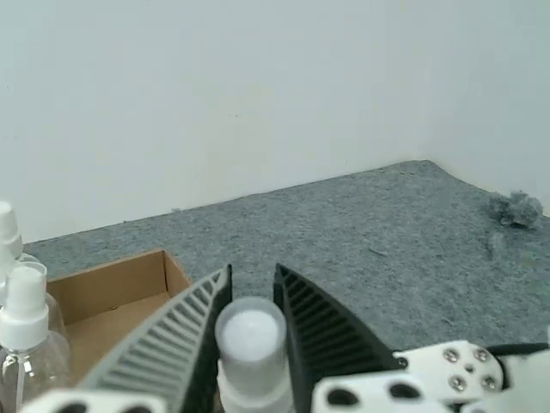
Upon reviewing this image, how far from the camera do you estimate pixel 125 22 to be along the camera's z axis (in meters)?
0.451

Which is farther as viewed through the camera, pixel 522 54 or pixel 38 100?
pixel 522 54

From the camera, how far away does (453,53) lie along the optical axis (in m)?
0.693

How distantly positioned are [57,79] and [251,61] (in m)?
0.245

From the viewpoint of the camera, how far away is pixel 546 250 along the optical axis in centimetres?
51.5

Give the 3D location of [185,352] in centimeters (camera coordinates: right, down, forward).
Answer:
(-2.0, 3.2, 8.8)

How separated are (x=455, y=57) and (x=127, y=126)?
57.4cm

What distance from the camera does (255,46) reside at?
0.535 meters

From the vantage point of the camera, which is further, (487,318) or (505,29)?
(505,29)

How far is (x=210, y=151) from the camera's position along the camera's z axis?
581 mm

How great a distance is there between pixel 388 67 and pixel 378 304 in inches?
16.52

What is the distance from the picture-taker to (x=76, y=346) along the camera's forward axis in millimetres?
370

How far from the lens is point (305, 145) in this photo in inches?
25.82

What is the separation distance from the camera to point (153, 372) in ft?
0.270

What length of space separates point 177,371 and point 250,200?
0.538 meters

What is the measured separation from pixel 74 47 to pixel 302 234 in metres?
0.360

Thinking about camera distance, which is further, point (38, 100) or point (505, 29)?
point (505, 29)

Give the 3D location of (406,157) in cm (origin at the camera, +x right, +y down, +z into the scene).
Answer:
(26.7, -10.9, 78.1)

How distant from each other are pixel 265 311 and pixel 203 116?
18.85 inches

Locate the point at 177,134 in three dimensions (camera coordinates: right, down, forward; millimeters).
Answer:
(-135, -107, 544)

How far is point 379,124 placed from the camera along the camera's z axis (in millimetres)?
708
